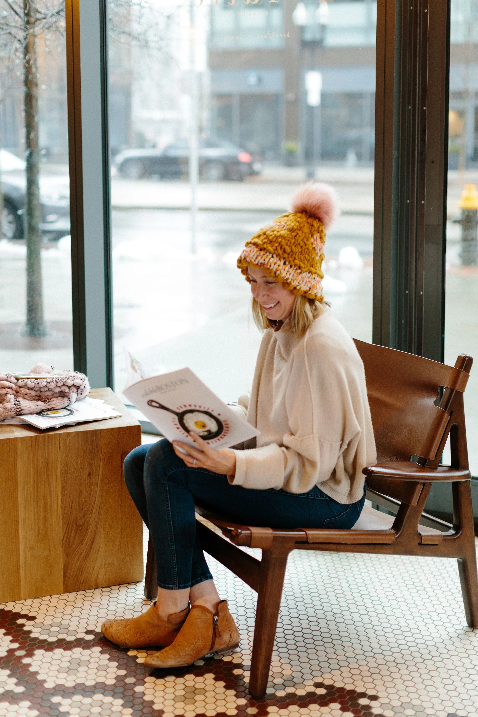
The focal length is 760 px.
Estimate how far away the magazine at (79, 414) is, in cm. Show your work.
Opposite edges: (26, 421), (112, 406)
Actual span: about 26.0 cm
Span in pixels = sqrt((112 - 26)^2 + (421 - 406)^2) = 87 px
Distance from the camera = focal length * actual span / span in pixels = 760 * 26.0 / 87 = 227.1 cm
